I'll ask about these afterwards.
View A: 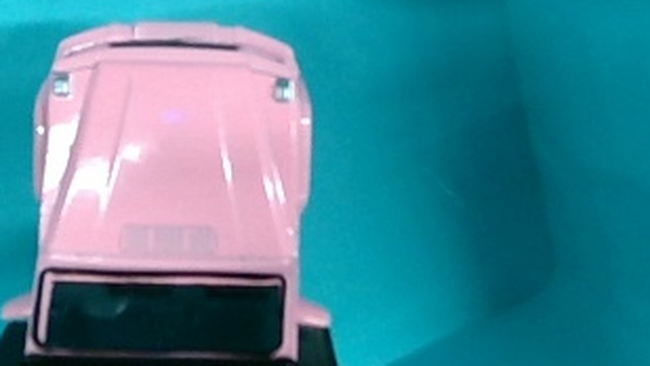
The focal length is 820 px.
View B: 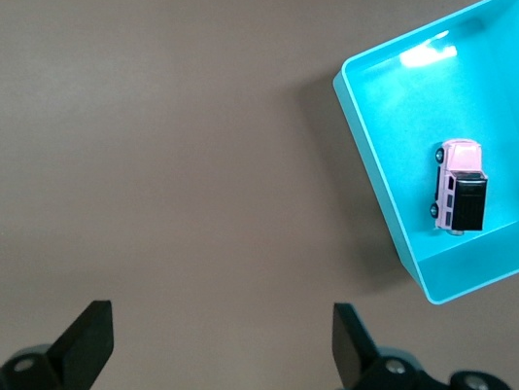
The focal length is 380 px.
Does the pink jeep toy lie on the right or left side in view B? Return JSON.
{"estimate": "right"}
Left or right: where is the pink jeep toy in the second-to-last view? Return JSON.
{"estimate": "left"}
